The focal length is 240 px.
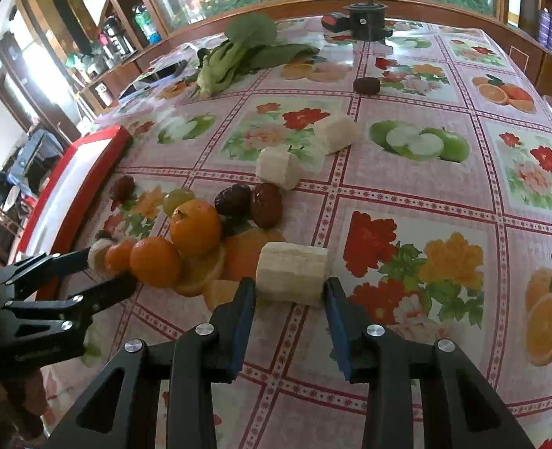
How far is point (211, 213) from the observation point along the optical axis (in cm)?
14.8

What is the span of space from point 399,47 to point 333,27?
13.3cm

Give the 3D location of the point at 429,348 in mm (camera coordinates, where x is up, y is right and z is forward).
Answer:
(-44, 53, 64)

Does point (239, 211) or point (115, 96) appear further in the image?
point (115, 96)

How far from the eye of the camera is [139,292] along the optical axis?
0.520 feet

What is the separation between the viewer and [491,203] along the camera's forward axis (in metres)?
0.116

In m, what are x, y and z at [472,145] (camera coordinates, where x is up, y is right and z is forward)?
(0.064, 0.160, 0.141)

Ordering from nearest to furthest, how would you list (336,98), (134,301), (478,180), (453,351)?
1. (453,351)
2. (478,180)
3. (134,301)
4. (336,98)

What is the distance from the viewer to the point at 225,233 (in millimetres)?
164

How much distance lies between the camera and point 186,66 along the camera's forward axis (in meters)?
0.395

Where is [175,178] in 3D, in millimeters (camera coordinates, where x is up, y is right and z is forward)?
(42, -93, 207)

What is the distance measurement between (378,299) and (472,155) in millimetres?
139

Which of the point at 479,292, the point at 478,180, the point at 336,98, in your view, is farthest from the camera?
the point at 336,98

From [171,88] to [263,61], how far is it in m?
0.180

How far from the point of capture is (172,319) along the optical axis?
142 millimetres

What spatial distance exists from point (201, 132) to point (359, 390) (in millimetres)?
256

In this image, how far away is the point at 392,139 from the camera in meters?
0.166

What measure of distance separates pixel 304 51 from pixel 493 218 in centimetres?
31.8

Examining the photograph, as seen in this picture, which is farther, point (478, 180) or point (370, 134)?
point (370, 134)

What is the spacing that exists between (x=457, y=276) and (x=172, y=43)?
1618 millimetres

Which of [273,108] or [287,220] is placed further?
[273,108]

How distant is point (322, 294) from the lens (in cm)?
11.5

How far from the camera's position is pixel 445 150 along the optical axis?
148mm
